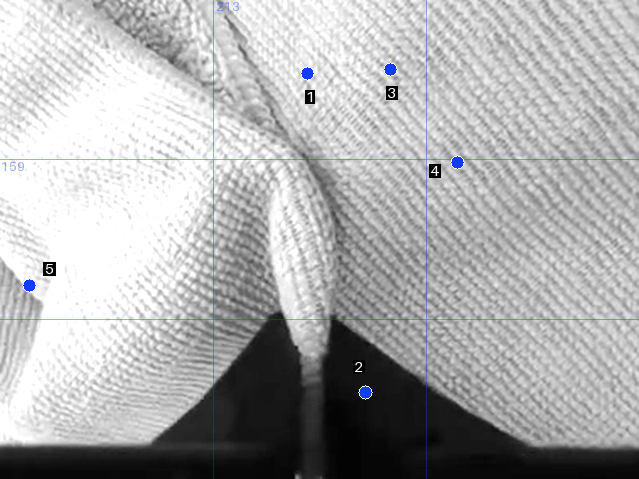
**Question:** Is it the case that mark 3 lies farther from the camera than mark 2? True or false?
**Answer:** True.

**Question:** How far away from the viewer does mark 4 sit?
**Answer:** 4.0 in.

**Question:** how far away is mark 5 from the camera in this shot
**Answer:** 4.6 in.

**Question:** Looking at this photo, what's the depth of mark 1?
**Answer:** 4.0 in.

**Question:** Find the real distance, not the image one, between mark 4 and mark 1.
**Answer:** 1.3 in.

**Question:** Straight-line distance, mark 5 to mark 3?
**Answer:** 3.5 in.

